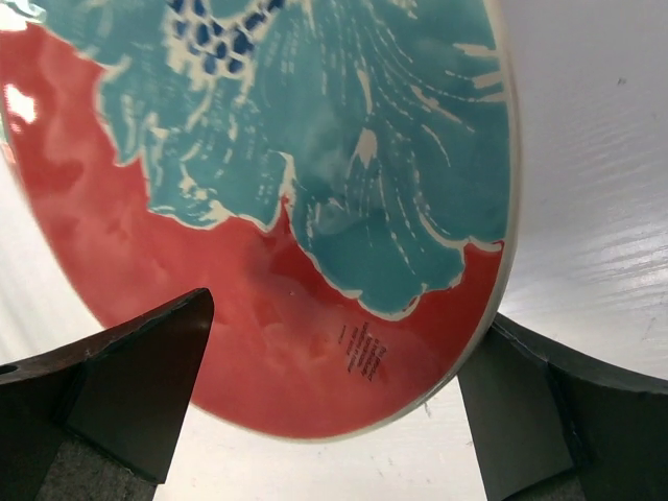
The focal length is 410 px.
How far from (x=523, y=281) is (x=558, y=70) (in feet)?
0.250

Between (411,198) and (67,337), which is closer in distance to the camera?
(411,198)

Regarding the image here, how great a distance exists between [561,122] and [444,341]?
0.082 metres

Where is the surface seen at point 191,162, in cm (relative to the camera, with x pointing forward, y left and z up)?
(15.3, 5.7, 3.2)

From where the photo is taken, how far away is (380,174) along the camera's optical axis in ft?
0.371

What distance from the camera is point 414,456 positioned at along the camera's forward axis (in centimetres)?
22.1

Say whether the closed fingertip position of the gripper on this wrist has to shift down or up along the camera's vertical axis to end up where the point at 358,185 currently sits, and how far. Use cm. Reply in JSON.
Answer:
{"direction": "up", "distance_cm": 3.7}

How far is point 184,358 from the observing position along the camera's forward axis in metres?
0.125

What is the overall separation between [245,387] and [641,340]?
156mm

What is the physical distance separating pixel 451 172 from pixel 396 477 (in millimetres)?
201

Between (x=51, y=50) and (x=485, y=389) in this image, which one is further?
(x=51, y=50)

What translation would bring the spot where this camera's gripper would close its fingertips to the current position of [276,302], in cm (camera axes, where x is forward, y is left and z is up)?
(0.6, 2.0, -0.2)

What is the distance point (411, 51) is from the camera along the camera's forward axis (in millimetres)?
98

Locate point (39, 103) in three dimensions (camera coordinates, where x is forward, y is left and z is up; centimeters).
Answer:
(16.4, 12.3, 5.8)

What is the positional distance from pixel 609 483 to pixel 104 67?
0.618 ft

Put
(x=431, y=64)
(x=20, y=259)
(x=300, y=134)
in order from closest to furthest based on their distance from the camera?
(x=431, y=64) → (x=300, y=134) → (x=20, y=259)

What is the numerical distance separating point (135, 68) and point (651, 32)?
0.167 m

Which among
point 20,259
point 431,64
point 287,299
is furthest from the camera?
point 20,259

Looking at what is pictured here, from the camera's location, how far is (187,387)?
128mm

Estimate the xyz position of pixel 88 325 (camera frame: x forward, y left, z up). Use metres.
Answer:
(0.272, 0.171, -0.052)

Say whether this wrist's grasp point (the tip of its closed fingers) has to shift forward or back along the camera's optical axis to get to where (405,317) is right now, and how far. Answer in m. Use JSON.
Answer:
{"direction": "back", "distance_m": 0.028}

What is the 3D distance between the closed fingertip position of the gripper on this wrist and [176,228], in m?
0.072

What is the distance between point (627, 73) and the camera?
12.2cm

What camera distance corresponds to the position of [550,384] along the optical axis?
7.5 cm

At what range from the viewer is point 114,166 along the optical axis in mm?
168

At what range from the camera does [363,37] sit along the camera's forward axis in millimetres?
105
